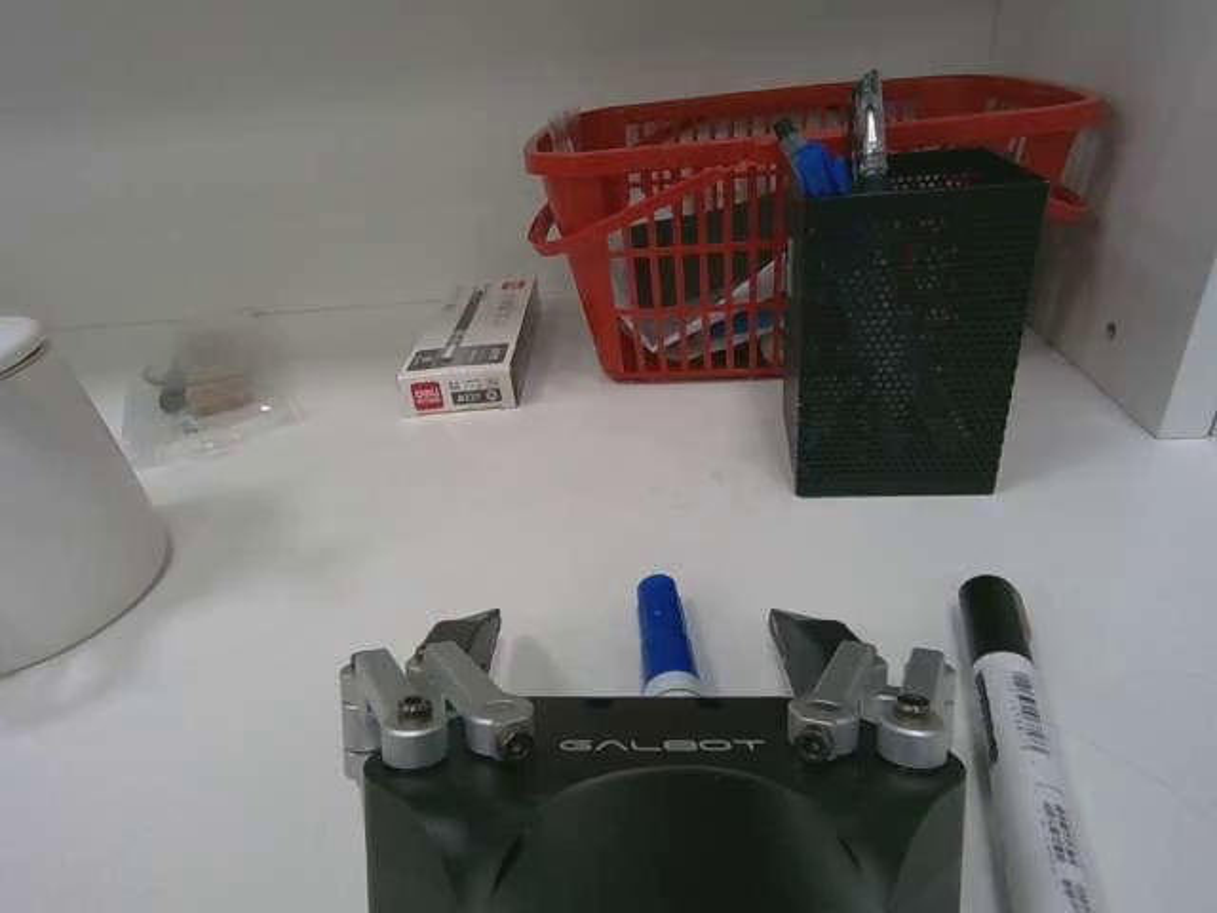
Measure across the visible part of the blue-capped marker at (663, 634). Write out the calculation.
Actual span ~ 1.3 cm
Opposite edges: (640, 636), (689, 633)
Span in the image = sqrt((689 - 640)**2 + (636 - 633)**2) = 49 px
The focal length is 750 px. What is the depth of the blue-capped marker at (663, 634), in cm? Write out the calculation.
Distance = focal length * actual span / span in the image = 750 * 1.3 / 49 = 19.9 cm
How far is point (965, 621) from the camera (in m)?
0.21
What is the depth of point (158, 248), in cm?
53.4
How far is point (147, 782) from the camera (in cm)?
19.9
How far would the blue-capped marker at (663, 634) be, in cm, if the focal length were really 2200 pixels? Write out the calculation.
Distance = focal length * actual span / span in the image = 2200 * 1.3 / 49 = 58.4 cm
